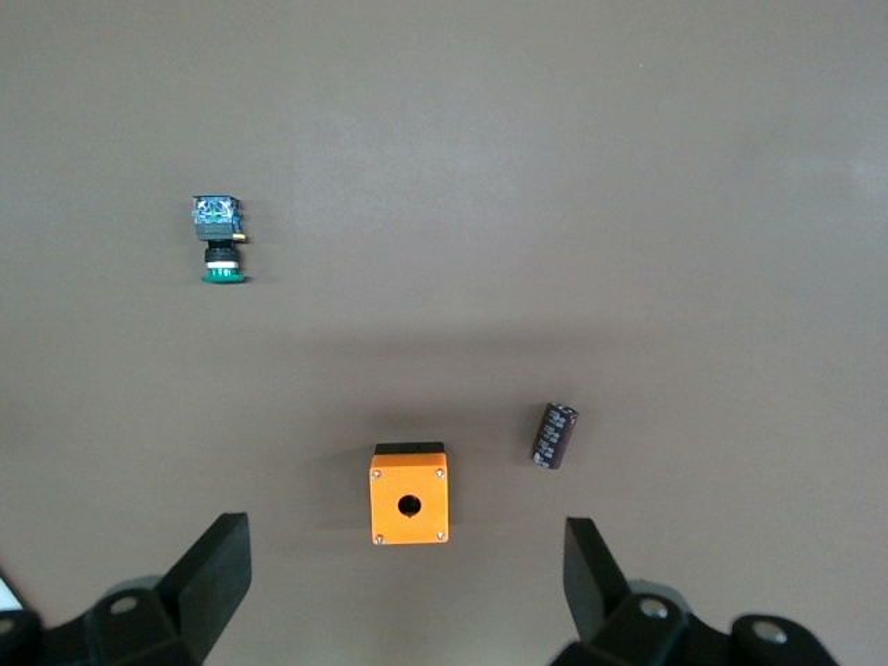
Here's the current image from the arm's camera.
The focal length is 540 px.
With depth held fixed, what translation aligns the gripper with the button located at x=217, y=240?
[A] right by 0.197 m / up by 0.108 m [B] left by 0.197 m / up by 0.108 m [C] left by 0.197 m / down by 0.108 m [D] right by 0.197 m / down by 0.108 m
B
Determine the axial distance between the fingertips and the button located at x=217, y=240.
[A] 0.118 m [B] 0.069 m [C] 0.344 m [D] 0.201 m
C
